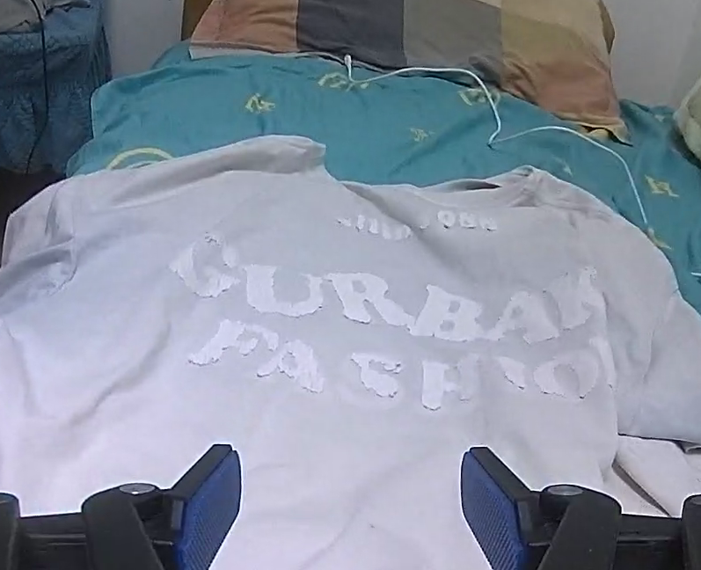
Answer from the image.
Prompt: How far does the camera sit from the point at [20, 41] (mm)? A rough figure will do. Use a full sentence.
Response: Along the camera's viewing axis, the point at [20, 41] is 823 millimetres out.

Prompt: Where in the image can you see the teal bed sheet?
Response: [408, 113]

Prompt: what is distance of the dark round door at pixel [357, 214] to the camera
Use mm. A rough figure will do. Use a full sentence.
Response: There isn't a dark round door in this view.

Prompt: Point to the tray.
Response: The camera can't see the tray from here.

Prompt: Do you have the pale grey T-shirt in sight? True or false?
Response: True

